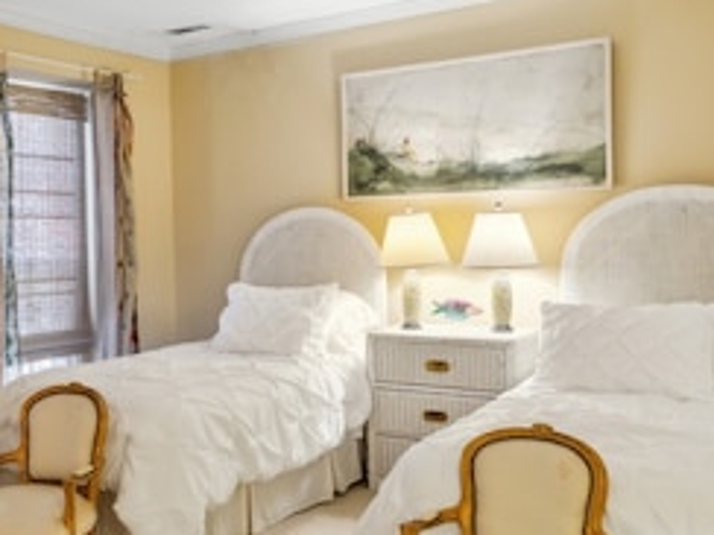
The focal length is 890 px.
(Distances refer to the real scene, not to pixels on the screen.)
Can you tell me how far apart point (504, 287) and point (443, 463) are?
1.97 meters

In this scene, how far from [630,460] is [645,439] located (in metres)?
0.22

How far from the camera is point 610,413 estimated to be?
3.35 m

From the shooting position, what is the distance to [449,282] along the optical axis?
502 centimetres

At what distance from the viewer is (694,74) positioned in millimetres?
4500

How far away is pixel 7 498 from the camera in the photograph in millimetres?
3056

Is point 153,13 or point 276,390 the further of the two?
point 153,13

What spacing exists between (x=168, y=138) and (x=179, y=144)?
0.09 meters

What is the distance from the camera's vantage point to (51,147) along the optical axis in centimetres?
496

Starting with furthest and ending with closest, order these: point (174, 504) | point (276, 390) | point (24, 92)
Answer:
1. point (24, 92)
2. point (276, 390)
3. point (174, 504)

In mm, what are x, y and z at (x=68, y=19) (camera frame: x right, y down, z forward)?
(-1637, -1420, 4824)

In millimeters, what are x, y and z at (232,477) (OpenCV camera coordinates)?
(-521, 865, 3608)

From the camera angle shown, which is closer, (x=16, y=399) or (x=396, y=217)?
(x=16, y=399)

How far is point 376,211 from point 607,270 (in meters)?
1.28

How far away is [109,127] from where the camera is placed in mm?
5138

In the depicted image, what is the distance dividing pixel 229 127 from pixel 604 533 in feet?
12.3

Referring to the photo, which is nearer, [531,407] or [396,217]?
[531,407]

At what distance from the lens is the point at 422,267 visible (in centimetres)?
502

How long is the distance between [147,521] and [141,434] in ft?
1.08

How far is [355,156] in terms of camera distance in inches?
205

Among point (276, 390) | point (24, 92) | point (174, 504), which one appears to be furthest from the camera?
point (24, 92)

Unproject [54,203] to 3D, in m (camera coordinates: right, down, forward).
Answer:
(-1.78, -0.38, 4.96)

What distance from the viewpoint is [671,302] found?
14.6 feet
